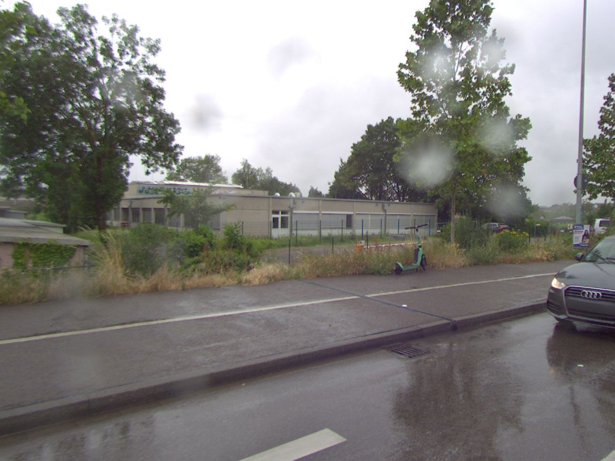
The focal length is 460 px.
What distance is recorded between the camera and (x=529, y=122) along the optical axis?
13.4 m

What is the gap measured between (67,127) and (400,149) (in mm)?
23930

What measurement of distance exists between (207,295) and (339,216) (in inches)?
1667

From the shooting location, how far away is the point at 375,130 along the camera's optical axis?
222 feet

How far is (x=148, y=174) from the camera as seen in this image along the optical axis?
3327 cm

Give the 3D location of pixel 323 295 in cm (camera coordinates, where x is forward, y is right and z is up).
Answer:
(804, 31, -109)

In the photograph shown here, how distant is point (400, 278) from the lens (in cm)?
1019

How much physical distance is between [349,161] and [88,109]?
142 feet

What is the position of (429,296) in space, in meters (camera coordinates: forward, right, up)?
(8.13, 2.21, -1.15)

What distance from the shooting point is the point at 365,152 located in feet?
223

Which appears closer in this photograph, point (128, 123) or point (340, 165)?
point (128, 123)

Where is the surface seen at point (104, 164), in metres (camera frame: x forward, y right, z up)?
(30.78, -12.87, 4.09)

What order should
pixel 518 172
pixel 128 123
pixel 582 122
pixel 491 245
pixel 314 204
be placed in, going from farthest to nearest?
pixel 518 172
pixel 314 204
pixel 128 123
pixel 582 122
pixel 491 245

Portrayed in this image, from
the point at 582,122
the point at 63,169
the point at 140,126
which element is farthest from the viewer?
the point at 140,126

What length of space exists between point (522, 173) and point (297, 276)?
5784cm

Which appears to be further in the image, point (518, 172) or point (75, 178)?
point (518, 172)

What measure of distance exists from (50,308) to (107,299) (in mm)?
861

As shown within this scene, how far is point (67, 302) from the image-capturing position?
717 cm

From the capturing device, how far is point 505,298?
8.22 m

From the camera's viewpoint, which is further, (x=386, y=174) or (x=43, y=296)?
(x=386, y=174)

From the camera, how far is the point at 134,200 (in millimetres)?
63599

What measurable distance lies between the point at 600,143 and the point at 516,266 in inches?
466

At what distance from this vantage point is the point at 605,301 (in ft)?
19.2
